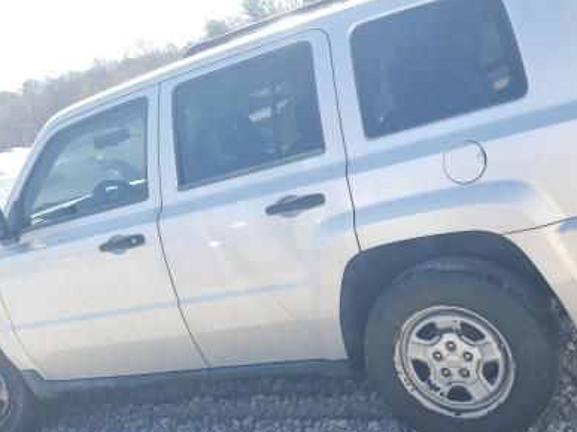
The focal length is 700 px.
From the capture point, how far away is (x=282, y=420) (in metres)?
3.95

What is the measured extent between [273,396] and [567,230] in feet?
7.15

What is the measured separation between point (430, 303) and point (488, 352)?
0.35 m

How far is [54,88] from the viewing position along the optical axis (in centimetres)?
7018

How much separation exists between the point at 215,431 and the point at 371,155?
77.6 inches

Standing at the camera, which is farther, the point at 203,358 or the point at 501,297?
the point at 203,358

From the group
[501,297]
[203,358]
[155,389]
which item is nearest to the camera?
[501,297]

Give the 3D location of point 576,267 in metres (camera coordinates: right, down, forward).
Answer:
(1.21, 0.21, 2.86)

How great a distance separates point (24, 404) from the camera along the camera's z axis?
4.64 meters

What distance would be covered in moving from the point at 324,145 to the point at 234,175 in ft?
1.72

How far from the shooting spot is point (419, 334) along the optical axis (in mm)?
3212

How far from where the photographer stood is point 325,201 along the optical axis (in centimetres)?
326

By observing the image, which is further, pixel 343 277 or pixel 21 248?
pixel 21 248

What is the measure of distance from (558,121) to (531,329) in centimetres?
89

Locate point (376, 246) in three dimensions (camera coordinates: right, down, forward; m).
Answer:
(0.41, 0.14, 3.20)

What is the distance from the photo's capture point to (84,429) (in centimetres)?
466

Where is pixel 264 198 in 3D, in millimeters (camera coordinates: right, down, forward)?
(-114, -81, 3422)

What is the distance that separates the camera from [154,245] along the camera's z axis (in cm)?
375

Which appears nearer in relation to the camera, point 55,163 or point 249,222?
point 249,222

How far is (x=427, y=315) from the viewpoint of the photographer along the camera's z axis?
3158mm

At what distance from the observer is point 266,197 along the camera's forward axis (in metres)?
3.42

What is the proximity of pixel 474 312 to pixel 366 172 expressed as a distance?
2.61 ft

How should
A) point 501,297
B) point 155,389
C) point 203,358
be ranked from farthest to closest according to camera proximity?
point 155,389
point 203,358
point 501,297
